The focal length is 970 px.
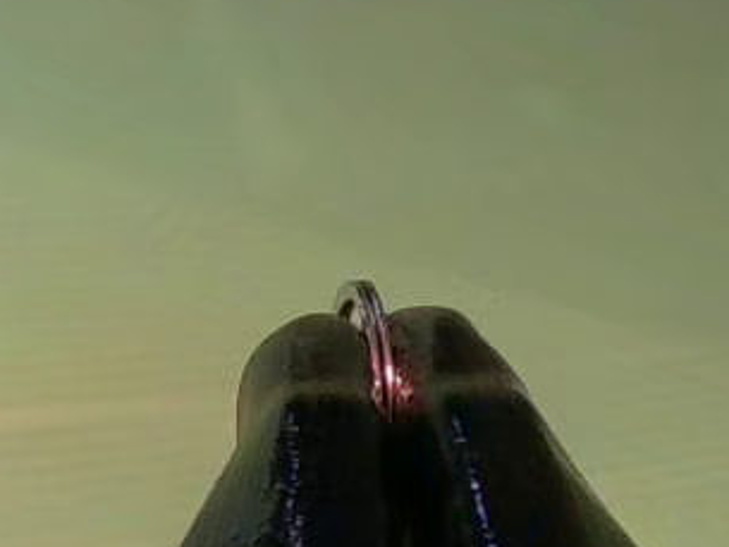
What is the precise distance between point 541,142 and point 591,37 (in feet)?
0.15

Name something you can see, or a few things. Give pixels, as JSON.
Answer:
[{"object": "key ring", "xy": [364, 311]}]

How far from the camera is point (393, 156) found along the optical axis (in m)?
0.19

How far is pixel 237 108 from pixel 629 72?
97 millimetres

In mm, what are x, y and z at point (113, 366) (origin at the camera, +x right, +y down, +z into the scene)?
(-40, 15, 148)

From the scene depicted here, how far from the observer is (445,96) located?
0.21 meters

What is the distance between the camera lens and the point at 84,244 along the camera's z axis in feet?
0.53

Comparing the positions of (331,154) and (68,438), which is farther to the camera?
(331,154)

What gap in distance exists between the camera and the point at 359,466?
7.0 cm

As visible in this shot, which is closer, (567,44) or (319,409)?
(319,409)

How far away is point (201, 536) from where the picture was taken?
7.0 cm

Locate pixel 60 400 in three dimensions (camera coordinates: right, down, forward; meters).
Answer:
(-0.046, 0.019, 0.142)

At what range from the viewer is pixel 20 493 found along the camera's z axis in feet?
0.43

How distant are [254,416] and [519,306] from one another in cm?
10.1

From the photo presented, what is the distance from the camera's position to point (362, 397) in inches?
3.12

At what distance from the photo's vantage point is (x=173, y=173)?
177 mm

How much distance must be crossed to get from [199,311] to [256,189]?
3.1 centimetres

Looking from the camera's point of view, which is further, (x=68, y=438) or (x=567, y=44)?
(x=567, y=44)
